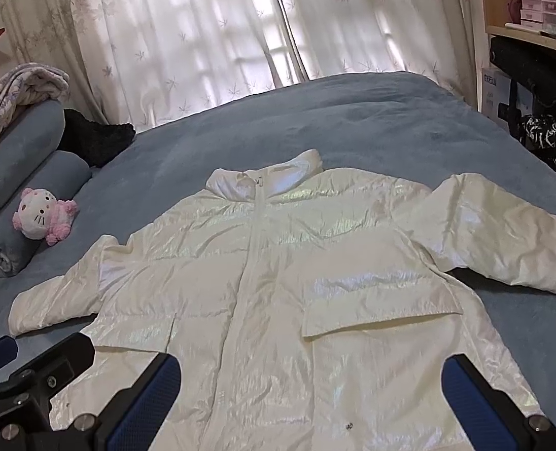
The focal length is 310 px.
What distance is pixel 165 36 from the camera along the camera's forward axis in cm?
124.7

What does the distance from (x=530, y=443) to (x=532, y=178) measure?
624 mm

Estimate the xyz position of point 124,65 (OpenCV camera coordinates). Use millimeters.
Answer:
(-799, -842, 1309)

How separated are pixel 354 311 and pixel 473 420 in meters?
0.257

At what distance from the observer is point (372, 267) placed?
1.226ft

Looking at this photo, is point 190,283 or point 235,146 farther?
point 235,146

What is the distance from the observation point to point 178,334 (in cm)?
36.5

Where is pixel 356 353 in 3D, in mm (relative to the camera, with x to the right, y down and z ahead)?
(76, 124, 278)

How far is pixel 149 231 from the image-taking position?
1.968 ft

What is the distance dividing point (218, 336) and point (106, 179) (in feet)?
3.192

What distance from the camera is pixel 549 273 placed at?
27.1 centimetres

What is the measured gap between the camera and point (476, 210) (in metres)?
0.364

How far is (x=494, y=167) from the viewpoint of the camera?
51.7 cm

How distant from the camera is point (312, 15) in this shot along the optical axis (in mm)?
1153

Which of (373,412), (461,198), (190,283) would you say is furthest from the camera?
(190,283)

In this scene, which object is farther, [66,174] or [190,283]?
[66,174]

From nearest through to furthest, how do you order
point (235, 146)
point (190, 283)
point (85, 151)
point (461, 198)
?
point (461, 198), point (190, 283), point (235, 146), point (85, 151)

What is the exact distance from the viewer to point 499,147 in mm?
575

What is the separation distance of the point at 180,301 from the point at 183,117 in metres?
1.312

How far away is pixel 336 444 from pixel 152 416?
187 mm

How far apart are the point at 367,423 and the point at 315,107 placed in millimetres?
970

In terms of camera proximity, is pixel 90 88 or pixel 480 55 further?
pixel 90 88

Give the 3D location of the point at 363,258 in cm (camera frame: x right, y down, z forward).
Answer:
(11.1, 4.2, 39.1)
